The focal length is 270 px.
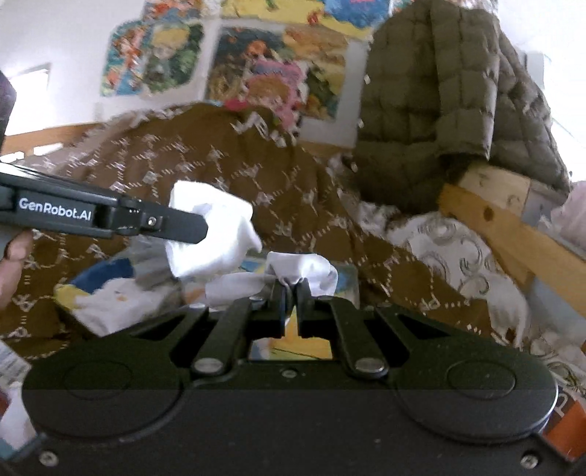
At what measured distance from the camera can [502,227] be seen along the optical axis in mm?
352

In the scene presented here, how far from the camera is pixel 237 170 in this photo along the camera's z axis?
56.2 centimetres

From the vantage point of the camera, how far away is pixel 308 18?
0.881m

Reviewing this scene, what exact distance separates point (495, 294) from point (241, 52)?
1.100 meters

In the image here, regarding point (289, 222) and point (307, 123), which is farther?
point (307, 123)

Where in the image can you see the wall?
(349, 91)

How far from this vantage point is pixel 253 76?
92.8cm

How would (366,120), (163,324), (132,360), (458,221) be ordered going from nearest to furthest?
(132,360) → (163,324) → (458,221) → (366,120)

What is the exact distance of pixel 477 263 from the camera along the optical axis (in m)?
0.359

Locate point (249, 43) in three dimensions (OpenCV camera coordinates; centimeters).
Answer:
(-18.0, -73.5, 89.1)

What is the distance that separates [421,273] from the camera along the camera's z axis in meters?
0.377

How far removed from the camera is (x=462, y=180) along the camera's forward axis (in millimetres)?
484

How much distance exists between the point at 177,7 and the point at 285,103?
2.453 feet

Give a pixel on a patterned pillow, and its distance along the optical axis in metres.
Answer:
[458,253], 0.387 metres

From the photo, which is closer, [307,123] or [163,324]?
[163,324]

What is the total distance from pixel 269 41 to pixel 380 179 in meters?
0.751

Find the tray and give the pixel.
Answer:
(348, 278)

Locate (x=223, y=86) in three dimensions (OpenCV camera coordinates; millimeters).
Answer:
(-274, -550, 930)

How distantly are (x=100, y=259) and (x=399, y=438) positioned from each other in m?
0.480

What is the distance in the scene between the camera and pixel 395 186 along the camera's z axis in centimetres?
58.9
